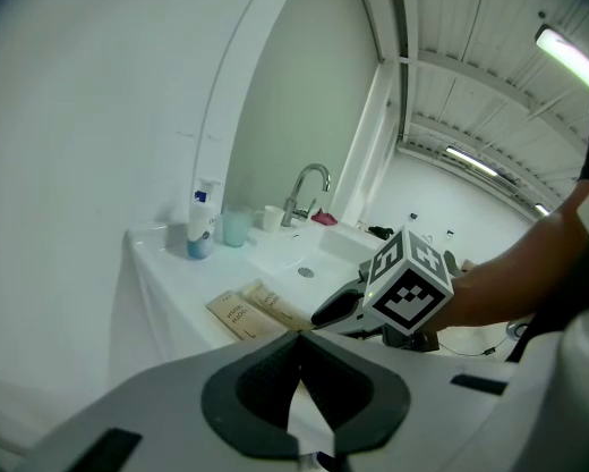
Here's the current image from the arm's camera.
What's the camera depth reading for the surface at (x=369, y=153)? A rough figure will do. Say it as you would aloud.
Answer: One hundred seventy-three centimetres.
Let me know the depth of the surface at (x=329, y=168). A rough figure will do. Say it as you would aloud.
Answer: One hundred forty-four centimetres.
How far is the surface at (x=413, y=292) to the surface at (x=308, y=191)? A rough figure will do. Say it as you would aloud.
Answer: One hundred twenty-one centimetres.
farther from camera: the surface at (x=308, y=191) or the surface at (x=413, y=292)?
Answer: The surface at (x=308, y=191).
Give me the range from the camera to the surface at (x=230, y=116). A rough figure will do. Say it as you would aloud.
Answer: Thirty-six centimetres.
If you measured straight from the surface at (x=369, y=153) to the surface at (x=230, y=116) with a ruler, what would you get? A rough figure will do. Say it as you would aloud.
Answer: One hundred eighty-one centimetres.
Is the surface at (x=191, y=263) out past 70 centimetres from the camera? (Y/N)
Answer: N.
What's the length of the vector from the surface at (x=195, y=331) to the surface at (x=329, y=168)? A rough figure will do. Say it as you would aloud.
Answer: One hundred fifty-one centimetres.
